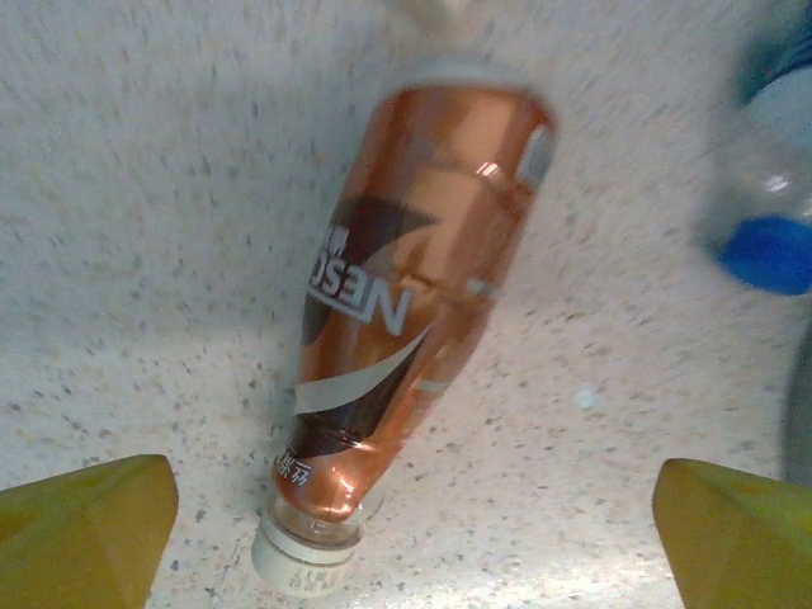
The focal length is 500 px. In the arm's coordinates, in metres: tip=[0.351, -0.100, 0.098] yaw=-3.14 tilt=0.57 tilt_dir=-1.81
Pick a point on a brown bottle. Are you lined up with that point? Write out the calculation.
Brown bottle: pixel (415, 256)
Going straight down, the gripper lands at: (387, 435)
Error right in the image ≈ 0.006 m
Error up in the image ≈ 0.050 m
Image right, in the arm's axes = (cos(yaw), sin(yaw)) = (cos(-3.14), sin(-3.14)) = (-1.000, -0.002)
Image up, in the arm's axes = (-sin(yaw), cos(yaw)) = (0.002, -1.000)
Move = error right · image right + error up · image up = 0.006 · (-1.000, -0.002) + 0.050 · (0.002, -1.000) = (-0.006, -0.050) m
New position = tip + move = (0.351, -0.100) + (-0.006, -0.050) = (0.345, -0.150) m
Length of the move = √((-0.006)² + (-0.050)²) = 0.050 m
Lined up (within 0.02 m)? 0.050 ≥ 0.02, so no
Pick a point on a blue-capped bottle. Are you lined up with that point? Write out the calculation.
Blue-capped bottle: pixel (759, 222)
Going straight down, the gripper lands at: (387, 435)
Error right in the image ≈ 0.136 m
Error up in the image ≈ 0.071 m
Image right, in the arm's axes = (cos(yaw), sin(yaw)) = (cos(-3.14), sin(-3.14)) = (-1.000, -0.002)
Image up, in the arm's axes = (-sin(yaw), cos(yaw)) = (0.002, -1.000)
Move = error right · image right + error up · image up = 0.136 · (-1.000, -0.002) + 0.071 · (0.002, -1.000) = (-0.136, -0.071) m
New position = tip + move = (0.351, -0.100) + (-0.136, -0.071) = (0.215, -0.171) m
Length of the move = √((-0.136)² + (-0.071)²) = 0.153 m
Lined up (within 0.02 m)? 0.153 ≥ 0.02, so no
